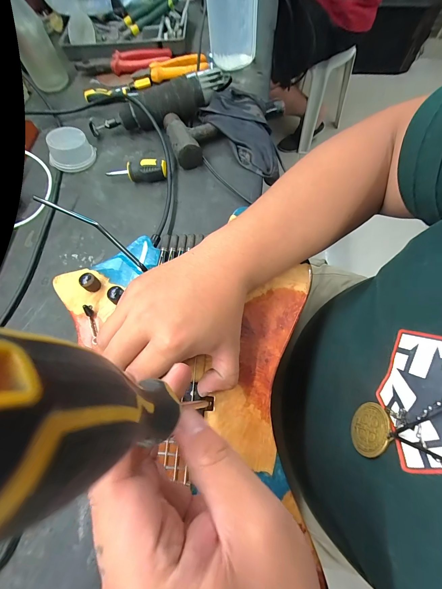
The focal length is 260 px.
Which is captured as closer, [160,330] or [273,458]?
[160,330]

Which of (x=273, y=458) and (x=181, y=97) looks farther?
(x=181, y=97)

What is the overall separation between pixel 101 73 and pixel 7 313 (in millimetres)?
552

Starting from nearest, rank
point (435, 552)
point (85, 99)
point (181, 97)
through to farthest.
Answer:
point (435, 552), point (181, 97), point (85, 99)

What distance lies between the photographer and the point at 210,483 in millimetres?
122

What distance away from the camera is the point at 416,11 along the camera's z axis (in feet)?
4.983

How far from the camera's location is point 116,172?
426mm

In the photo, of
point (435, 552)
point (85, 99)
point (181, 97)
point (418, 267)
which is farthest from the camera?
point (85, 99)

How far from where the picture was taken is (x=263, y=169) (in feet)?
1.400

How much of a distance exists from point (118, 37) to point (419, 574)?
36.42 inches

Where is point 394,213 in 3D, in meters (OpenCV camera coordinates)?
(0.205, -0.096, 0.310)

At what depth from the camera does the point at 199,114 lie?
46.2cm

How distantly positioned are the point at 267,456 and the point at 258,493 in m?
0.127

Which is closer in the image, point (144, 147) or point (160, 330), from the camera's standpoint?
point (160, 330)

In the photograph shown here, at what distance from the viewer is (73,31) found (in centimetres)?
59.1

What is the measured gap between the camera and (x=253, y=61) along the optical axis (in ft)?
1.792

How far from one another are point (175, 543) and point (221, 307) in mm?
152

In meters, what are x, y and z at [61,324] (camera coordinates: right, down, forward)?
(-0.208, 0.039, 0.342)

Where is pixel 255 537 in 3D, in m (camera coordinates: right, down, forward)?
(0.014, 0.103, 0.111)

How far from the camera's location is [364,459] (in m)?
0.220

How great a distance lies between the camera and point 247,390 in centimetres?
25.8

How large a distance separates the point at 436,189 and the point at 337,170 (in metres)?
0.090

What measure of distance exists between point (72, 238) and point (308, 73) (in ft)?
4.149
